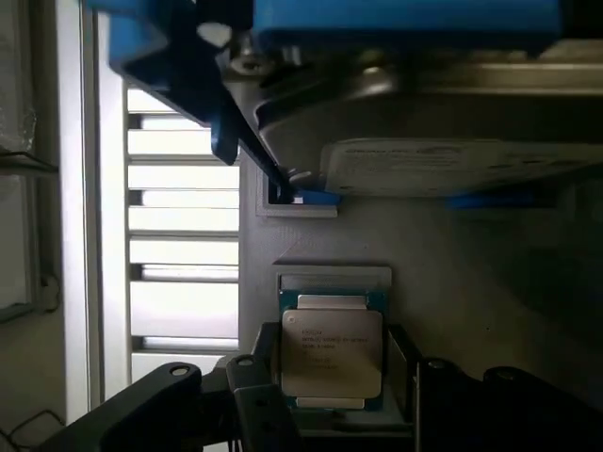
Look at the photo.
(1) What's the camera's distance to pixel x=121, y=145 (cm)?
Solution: 19.7cm.
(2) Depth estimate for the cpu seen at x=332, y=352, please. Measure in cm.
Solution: 13.7cm.
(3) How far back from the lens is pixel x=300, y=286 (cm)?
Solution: 17.8cm.
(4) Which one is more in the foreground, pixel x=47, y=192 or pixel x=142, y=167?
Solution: Pixel x=142, y=167.
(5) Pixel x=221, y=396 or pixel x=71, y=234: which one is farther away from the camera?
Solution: Pixel x=71, y=234.
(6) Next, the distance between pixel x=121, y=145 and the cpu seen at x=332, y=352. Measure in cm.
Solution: 15.3cm.
